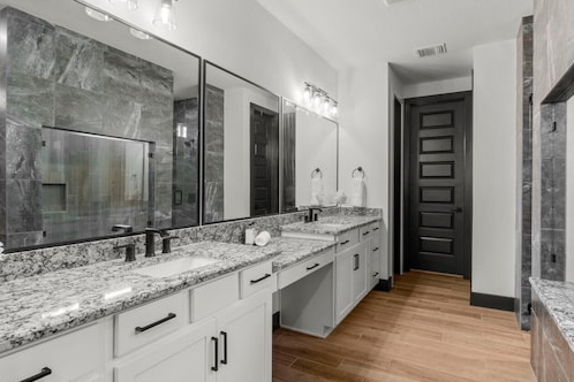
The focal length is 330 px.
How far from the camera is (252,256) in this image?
5.84ft

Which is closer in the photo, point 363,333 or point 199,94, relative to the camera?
point 199,94

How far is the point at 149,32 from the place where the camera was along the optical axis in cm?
184

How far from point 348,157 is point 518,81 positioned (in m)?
1.90

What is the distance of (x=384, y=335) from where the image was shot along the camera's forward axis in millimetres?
2836

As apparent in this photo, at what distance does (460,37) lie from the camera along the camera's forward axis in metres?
3.21

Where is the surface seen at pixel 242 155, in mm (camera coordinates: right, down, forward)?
(-338, -278, 2583)

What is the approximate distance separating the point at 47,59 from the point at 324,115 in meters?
2.75

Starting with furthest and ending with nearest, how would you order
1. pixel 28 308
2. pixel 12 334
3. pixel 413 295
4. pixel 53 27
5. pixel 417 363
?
pixel 413 295 → pixel 417 363 → pixel 53 27 → pixel 28 308 → pixel 12 334

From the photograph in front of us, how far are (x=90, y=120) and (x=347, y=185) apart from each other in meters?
3.05

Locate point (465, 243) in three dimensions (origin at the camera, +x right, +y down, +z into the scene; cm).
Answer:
(231, 67, 425)

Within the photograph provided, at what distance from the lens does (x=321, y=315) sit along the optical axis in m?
2.83

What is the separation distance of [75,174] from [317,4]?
2.23 metres

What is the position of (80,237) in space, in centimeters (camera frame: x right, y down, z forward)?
(-95, 21, 158)

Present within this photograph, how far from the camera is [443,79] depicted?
14.8 feet

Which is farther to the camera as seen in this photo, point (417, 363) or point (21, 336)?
point (417, 363)

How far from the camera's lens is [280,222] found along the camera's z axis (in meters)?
3.03

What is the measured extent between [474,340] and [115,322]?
278 cm

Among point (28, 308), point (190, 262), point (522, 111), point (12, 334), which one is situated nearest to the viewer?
point (12, 334)

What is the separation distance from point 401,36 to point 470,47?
86 cm

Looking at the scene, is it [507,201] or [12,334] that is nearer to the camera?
[12,334]

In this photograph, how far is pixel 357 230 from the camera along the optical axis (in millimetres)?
3304

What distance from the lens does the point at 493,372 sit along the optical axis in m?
2.29
